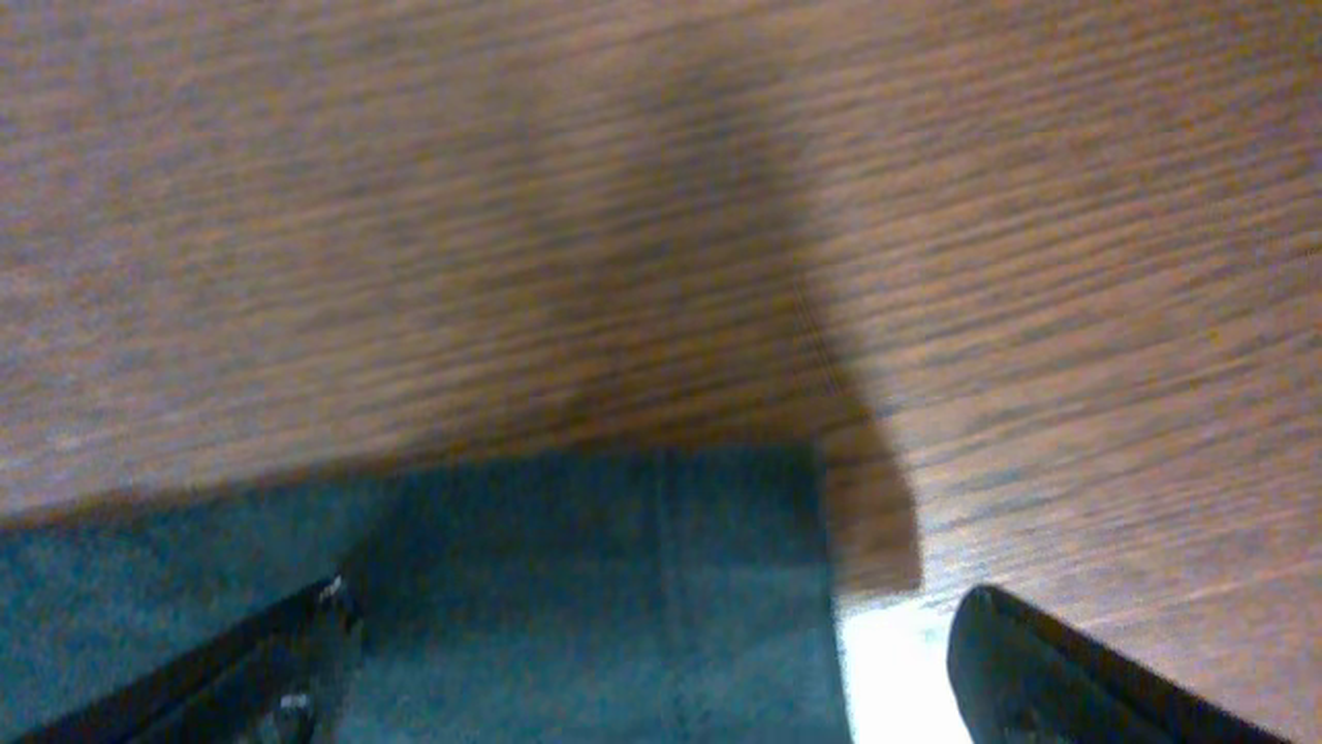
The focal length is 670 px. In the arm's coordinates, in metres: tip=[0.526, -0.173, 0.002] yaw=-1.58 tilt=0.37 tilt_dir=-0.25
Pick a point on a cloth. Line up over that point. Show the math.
Cloth: pixel (593, 585)
Spot straight below the gripper: (649, 596)
Gap right in the picture ≈ -0.008 m
Gap up in the picture ≈ 0.002 m
Picture right, in the arm's axes = (cos(yaw), sin(yaw)) = (cos(-1.58), sin(-1.58)) = (-0.009, -1.000)
Picture up, in the arm's axes = (-sin(yaw), cos(yaw)) = (1.000, -0.009)
Move = gap right × picture right + gap up × picture up = -0.008 × (-0.009, -1.000) + 0.002 × (1.000, -0.009) = (0.002, 0.008) m
Goal = tip + move = (0.526, -0.173) + (0.002, 0.008) = (0.528, -0.165) m
Distance to move = √(0.002² + 0.008²) = 0.008 m
Lined up to begin with (within 0.02 m)? 0.008 < 0.02, so yes
